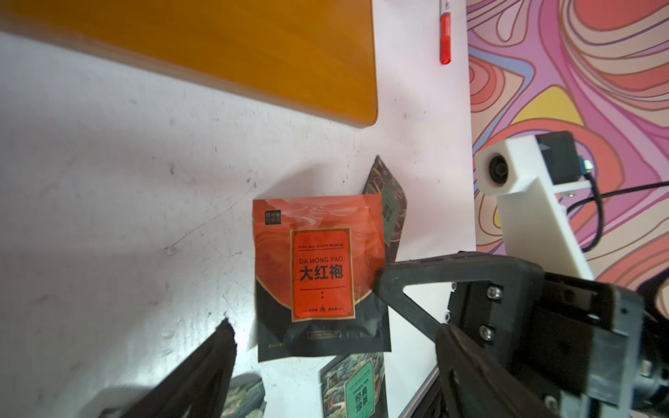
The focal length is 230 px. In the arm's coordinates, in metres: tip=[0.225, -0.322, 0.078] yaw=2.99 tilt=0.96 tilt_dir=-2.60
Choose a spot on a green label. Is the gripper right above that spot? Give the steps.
Green label: at (359, 388)
Going straight down, the gripper lands at: (263, 307)
Error right in the picture ≈ 0.095 m
Error up in the picture ≈ -0.087 m
Picture right, in the arm's axes = (cos(yaw), sin(yaw)) = (cos(2.99), sin(2.99)) = (-0.989, 0.151)
Picture up, in the arm's axes = (-sin(yaw), cos(yaw)) = (-0.151, -0.989)
Move = error right × picture right + error up × picture up = 0.095 × (-0.989, 0.151) + (-0.087) × (-0.151, -0.989) = (-0.081, 0.100) m
New position = tip + move = (0.225, -0.322) + (-0.081, 0.100) = (0.144, -0.222) m
Distance to move = √((-0.081)² + 0.100²) = 0.129 m
Lined up (within 0.02 m)? 0.129 ≥ 0.02, so no
